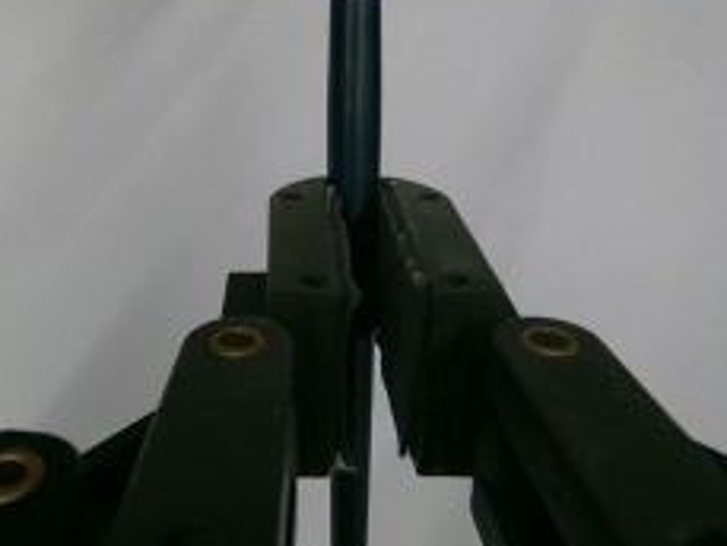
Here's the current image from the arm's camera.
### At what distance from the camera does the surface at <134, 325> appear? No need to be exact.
Roughly 18 cm

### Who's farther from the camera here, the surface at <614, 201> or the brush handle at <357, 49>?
The surface at <614, 201>

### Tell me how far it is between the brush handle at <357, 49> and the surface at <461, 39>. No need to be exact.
Roughly 14 cm

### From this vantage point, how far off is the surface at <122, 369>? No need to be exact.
Roughly 18 cm

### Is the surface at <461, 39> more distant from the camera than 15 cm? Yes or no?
Yes

